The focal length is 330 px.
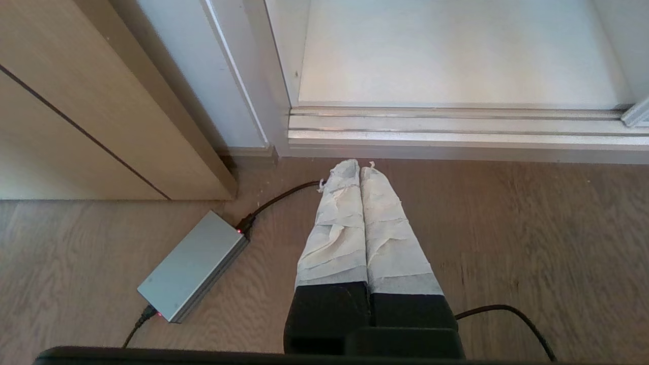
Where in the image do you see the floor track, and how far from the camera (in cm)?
(457, 129), 75.2 cm

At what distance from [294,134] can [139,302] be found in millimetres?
497

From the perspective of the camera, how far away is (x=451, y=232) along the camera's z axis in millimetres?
725

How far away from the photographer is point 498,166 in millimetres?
788

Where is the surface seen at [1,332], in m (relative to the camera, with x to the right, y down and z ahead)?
(-0.674, 0.314, 0.686)

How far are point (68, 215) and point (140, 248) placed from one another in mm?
220

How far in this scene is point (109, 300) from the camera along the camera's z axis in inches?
27.63

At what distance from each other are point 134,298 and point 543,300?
84.9 centimetres

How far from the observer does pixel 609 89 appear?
2.549 ft

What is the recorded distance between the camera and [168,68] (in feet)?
1.76

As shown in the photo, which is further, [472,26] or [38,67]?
[472,26]

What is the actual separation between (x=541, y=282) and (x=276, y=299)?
0.55 metres

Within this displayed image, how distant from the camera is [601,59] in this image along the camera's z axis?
2.681 feet

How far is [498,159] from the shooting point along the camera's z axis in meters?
0.79

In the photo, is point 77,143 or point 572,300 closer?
point 77,143

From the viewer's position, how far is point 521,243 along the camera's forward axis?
70.6cm

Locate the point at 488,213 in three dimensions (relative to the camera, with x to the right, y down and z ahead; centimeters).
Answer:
(37.0, 7.0, 73.9)

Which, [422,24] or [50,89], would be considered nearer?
[50,89]
